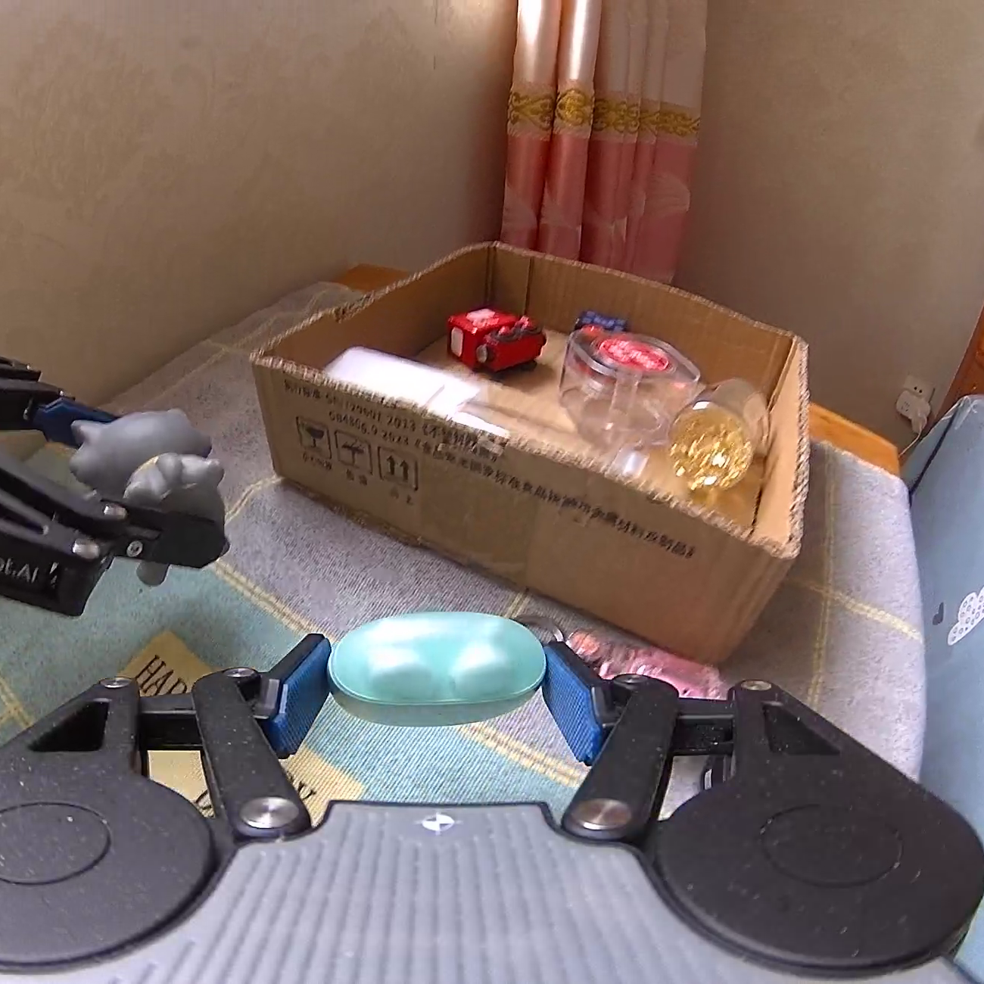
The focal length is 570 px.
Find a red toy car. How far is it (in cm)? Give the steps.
Pixel: (487, 340)
Opposite edges: (449, 340), (545, 340)
Span in the image = 545 − 449 = 96 px
True span ≈ 6.4 cm
Depth = focal length × true span ÷ span in the image = 570 × 6.4 ÷ 96 = 38.0 cm
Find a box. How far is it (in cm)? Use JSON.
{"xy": [525, 507], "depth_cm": 22.1}
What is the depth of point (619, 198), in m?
0.711
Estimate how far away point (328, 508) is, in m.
0.293
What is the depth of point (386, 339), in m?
0.346
